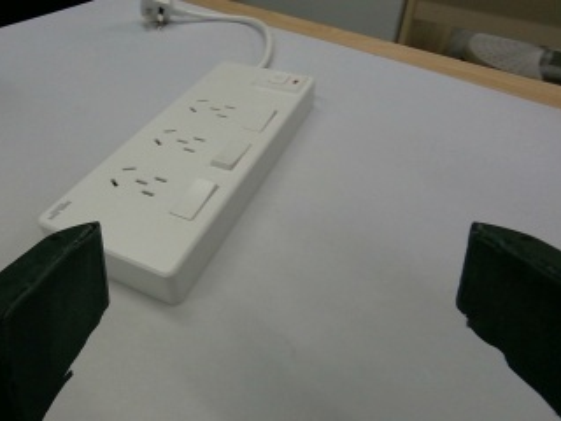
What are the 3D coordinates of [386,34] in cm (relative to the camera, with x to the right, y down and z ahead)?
(38.3, -64.3, 142.3)

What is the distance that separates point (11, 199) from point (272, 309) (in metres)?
0.184

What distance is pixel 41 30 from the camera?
442 mm

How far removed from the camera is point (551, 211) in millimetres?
244

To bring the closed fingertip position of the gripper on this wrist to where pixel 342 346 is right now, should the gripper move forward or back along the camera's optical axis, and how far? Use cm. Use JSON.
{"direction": "forward", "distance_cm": 6.1}

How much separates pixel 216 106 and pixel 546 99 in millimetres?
320

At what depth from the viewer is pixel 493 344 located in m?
0.086

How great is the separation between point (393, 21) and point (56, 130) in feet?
4.542

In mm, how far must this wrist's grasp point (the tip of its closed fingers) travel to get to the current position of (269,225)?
112

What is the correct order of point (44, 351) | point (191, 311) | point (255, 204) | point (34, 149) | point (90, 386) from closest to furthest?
point (44, 351)
point (90, 386)
point (191, 311)
point (255, 204)
point (34, 149)

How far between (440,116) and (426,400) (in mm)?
232

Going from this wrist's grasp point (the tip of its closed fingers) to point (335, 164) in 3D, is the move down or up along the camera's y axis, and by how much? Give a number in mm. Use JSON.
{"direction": "up", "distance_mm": 39}

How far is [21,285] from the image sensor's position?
0.061 m

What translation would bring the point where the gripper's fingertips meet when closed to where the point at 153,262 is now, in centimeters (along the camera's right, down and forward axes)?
(-5.7, 1.7, 5.9)

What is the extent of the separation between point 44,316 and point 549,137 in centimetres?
34.7

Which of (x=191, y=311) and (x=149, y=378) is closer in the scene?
(x=149, y=378)

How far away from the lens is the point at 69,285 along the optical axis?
0.072m

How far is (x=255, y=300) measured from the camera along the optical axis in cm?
18.8

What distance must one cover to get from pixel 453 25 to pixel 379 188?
52.33 inches

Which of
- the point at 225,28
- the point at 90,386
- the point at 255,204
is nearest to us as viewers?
the point at 90,386

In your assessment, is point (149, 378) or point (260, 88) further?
point (260, 88)

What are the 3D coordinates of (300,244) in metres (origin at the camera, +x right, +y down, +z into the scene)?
(0.011, 0.019, 0.216)

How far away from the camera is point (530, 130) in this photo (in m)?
0.309

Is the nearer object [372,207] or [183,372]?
[183,372]

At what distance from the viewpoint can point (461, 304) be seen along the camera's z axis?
0.095m

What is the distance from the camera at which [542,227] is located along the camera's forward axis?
23.4 centimetres

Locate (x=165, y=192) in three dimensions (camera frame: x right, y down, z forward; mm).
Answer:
(-64, -10, 206)
